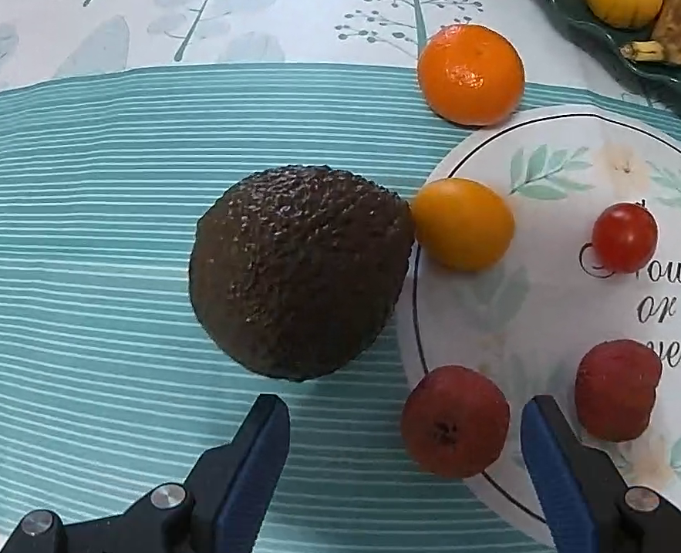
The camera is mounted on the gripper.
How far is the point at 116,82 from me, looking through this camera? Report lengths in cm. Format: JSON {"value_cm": 22.0}
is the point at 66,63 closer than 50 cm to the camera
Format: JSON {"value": true}
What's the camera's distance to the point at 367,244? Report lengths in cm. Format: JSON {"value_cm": 12.3}
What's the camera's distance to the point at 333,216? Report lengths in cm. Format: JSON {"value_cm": 11.9}
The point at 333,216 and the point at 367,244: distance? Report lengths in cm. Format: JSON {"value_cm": 1.2}
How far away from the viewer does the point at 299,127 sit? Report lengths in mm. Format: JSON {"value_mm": 201}
